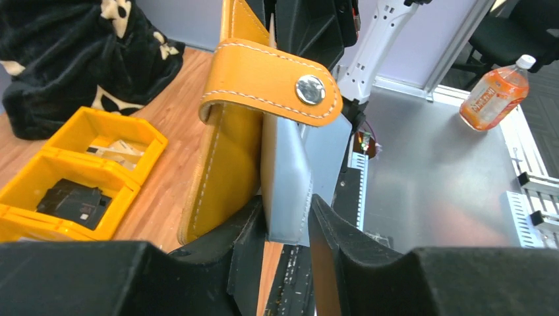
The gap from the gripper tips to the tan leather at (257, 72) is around 8 centimetres.
